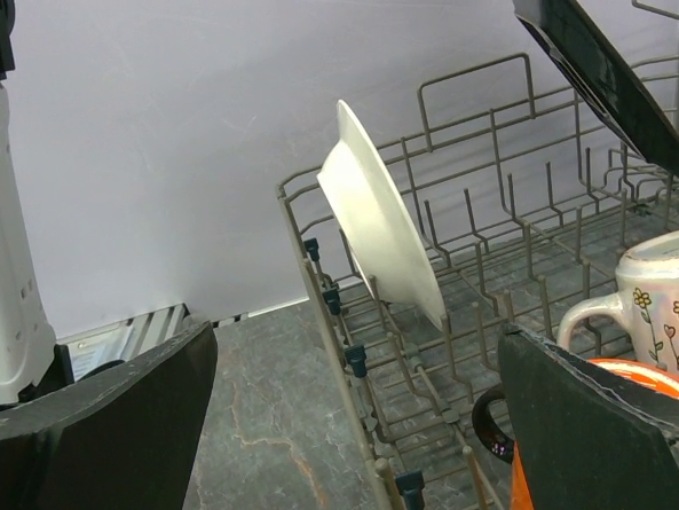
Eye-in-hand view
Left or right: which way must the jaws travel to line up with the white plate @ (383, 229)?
right
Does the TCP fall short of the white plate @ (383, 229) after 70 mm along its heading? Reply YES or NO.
YES
